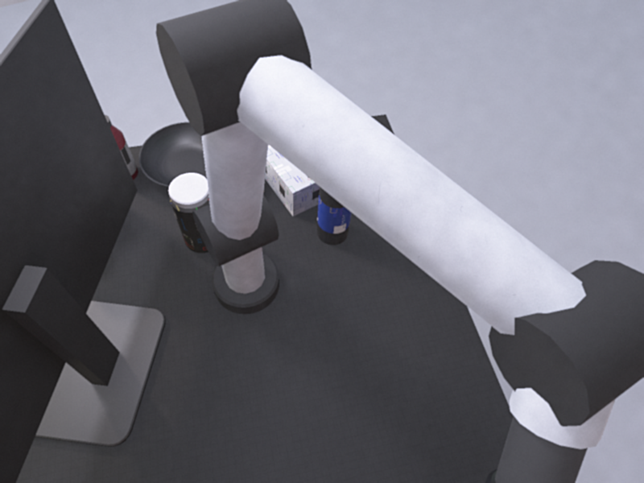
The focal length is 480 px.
Q: What's the range from the camera to the point at 478,321? Report lengths in millimeters. Just the number.
A: 1811
Q: Now find how far the monitor at pixel 72,237 is from the jar at pixel 186,201. Report lengths in millimeters. Just the number.
A: 180
Q: Report the point-to-point distance between the bowl at pixel 172,154 and the box at pixel 291,183. Report lengths in millimeters. Just the number.
A: 293
Q: Estimate depth: the bowl at pixel 172,154. Report lengths in millimeters. Just the number.
A: 1014
Q: Could you check if the jar at pixel 186,201 is closer to the camera than 600 mm? (yes/no)
A: No
Q: i need the depth for the monitor at pixel 72,237
Report lengths in millimeters. Just the number.
A: 640
Q: If I'm looking through this camera, how far away is the box at pixel 291,183? Report lengths in millimeters. Just the number.
A: 894
Q: From this vantage point, how far off is the point at 30,476? Report lengths in millimeters. Just the number.
A: 680
